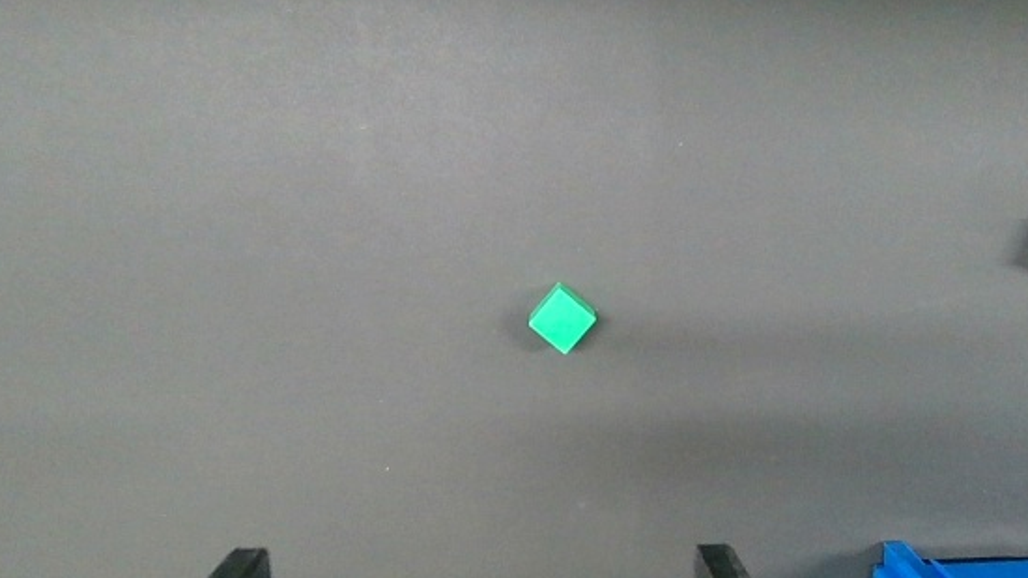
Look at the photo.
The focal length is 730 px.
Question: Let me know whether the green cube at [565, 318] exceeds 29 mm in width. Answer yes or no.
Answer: yes

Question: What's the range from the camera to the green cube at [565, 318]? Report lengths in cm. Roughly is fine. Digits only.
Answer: 53

